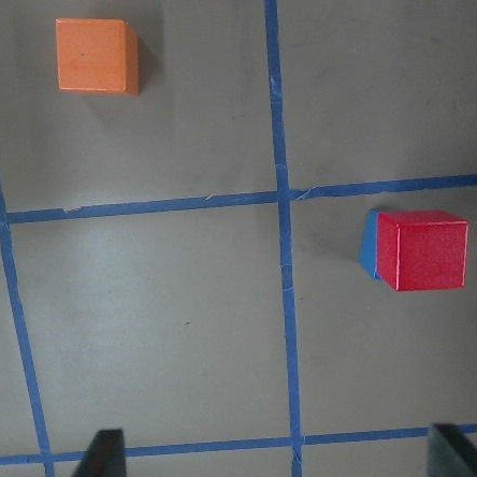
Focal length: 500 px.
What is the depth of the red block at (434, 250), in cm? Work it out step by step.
Physical size ≈ 6.2 cm
Opposite edges: (377, 250), (465, 250)
Size in pixels = 465 - 377 = 88 px
Depth = focal length * physical size / size in pixels = 500 * 6.2 / 88 = 35.2 cm
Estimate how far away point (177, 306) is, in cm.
45.4
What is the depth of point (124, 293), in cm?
45.1
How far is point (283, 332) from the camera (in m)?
0.459
